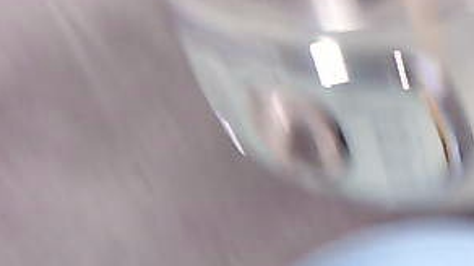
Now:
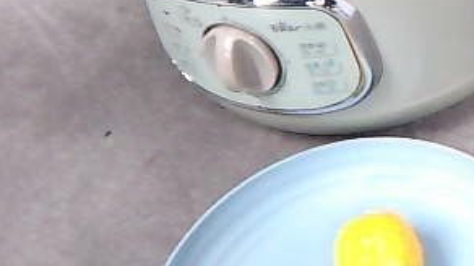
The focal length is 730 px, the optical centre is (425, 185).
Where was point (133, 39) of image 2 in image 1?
[174, 56]
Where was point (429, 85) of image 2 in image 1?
out of view
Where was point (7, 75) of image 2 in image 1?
[31, 90]
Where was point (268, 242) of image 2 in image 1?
out of view
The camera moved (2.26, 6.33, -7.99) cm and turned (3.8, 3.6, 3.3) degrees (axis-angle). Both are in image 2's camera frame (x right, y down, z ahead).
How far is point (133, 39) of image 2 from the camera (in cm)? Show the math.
Same point in image 1: (174, 56)
Lens distortion: small
With the camera's turn undone = (174, 56) rotated by (-3.8, -3.6, -3.3) degrees = (118, 119)
Shift in y = 119 − 39 = 80 px
Pixels from centre = 119 − 185 = -66 px
Depth = (focal length × move down − pixels from centre × move ahead) ÷ shift = (730 × 6.33 − (-66) × (-7.99)) ÷ 80 = (4620.9 − 527.34) ÷ 80 = 4093.56 ÷ 80 = 51.2 cm
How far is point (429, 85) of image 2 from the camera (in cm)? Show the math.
Same point in image 1: out of view, so can't triangulate
Depth ≈ 38.0 cm
